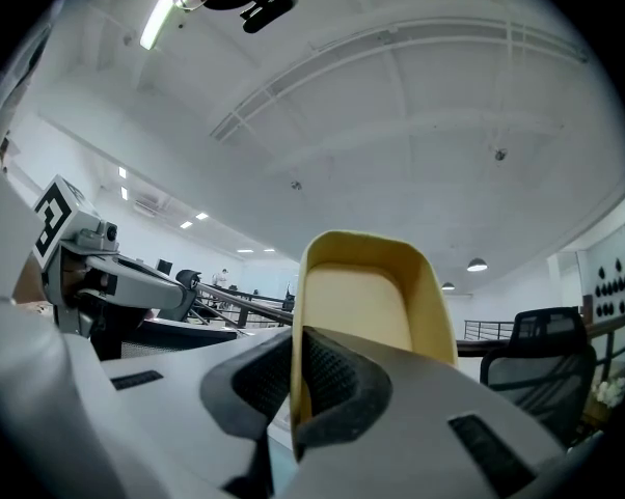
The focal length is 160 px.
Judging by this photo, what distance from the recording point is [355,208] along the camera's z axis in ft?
11.891

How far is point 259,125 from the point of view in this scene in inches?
80.64

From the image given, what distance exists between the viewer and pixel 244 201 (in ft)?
8.653

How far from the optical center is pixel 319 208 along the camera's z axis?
3.847 meters

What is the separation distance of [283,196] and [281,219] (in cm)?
50.1

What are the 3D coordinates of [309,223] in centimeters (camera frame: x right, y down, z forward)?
(-6.6, -67.4, 402.2)

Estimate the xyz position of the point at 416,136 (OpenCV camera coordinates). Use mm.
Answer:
(1598, -1708, 1829)

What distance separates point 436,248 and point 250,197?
5.091m

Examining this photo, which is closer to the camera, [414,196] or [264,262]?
[414,196]

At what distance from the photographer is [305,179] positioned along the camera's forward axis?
10.102 ft

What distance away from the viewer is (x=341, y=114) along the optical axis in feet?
6.035

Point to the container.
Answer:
(364, 295)

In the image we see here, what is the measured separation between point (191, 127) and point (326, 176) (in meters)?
2.501

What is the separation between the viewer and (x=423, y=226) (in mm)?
3497

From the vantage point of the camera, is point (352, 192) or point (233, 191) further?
point (352, 192)

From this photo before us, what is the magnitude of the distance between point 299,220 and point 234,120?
246.4cm

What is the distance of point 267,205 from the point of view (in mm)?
3021

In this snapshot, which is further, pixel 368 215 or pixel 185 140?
pixel 368 215
